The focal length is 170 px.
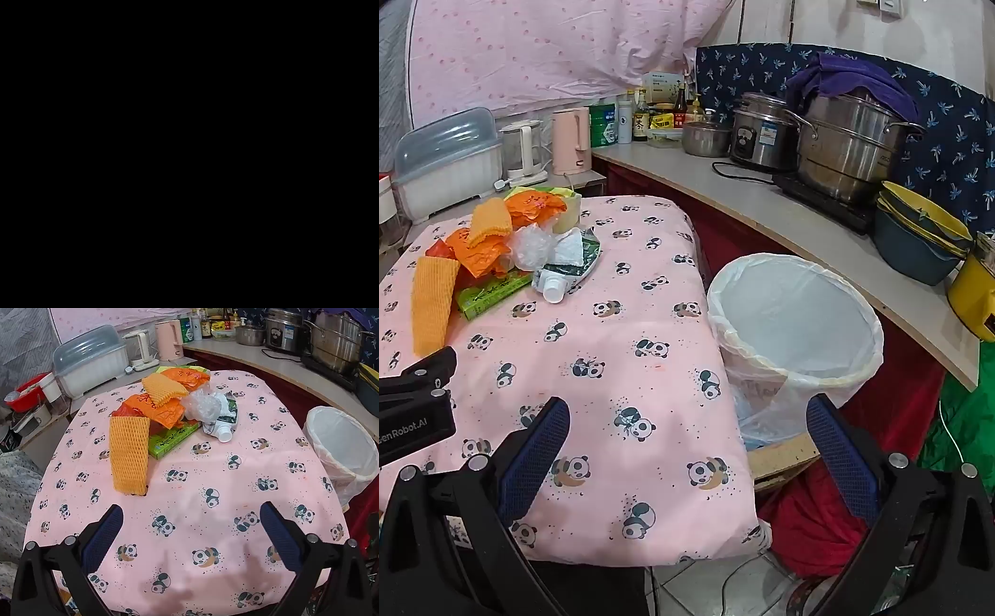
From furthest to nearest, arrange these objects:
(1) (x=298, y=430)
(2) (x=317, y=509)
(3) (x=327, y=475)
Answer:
(1) (x=298, y=430), (3) (x=327, y=475), (2) (x=317, y=509)

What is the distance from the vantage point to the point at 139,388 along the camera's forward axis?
55.0 cm

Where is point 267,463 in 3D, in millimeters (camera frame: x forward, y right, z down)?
(280, 141, 5)

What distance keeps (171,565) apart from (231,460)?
0.667 feet

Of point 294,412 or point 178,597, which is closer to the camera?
point 178,597

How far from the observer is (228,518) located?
0.752 feet

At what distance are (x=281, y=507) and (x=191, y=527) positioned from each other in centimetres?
14.0

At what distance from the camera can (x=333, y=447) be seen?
39.8cm

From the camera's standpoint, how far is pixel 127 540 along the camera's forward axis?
8.89 inches

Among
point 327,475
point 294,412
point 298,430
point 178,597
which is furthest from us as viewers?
point 294,412

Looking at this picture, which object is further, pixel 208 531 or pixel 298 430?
pixel 298 430

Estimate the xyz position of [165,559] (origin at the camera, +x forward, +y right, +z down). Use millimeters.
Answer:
(204, -33, 136)

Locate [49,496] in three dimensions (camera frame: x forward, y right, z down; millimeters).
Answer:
(290, -334, 88)

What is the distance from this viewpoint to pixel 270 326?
58.7 centimetres

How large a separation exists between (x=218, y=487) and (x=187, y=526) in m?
0.08

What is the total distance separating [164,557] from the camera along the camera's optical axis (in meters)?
0.20

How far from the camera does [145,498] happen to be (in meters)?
0.27

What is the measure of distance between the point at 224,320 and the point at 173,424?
1.19m

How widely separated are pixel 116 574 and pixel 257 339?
1134mm

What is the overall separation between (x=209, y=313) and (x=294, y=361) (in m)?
0.81

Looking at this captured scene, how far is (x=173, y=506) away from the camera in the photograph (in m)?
0.25

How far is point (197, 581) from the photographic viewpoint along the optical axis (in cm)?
17.9

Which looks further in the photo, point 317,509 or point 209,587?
point 317,509
